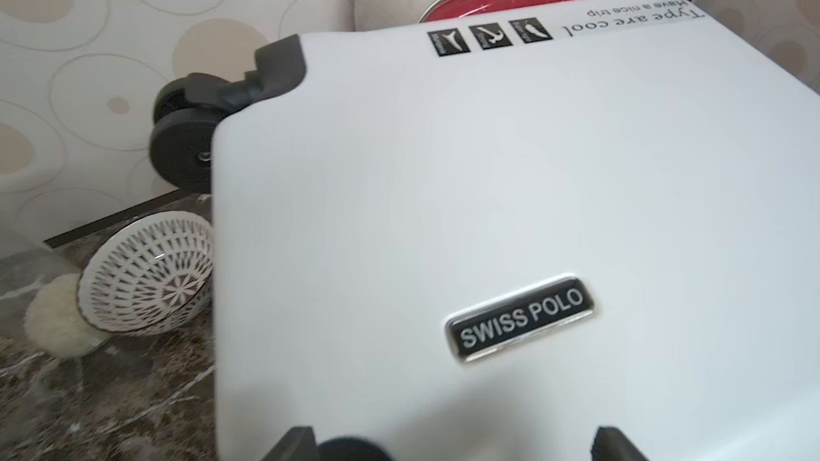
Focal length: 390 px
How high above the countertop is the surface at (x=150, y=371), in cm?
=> It's 0.0cm up.
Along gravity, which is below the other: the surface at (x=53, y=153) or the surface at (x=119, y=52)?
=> It's the surface at (x=53, y=153).
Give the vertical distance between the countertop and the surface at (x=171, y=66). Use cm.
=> Its height is 11.4cm.
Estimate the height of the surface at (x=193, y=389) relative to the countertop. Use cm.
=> It's 0.0cm up.
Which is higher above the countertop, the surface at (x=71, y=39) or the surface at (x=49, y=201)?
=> The surface at (x=71, y=39) is higher.
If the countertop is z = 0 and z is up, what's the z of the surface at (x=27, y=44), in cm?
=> Its height is 16.4cm.
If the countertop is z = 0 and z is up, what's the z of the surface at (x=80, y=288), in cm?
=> It's 4.6cm up.
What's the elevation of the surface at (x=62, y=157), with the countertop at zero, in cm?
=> It's 6.0cm up.
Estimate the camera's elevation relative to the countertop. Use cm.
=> The camera is at 35.7cm.
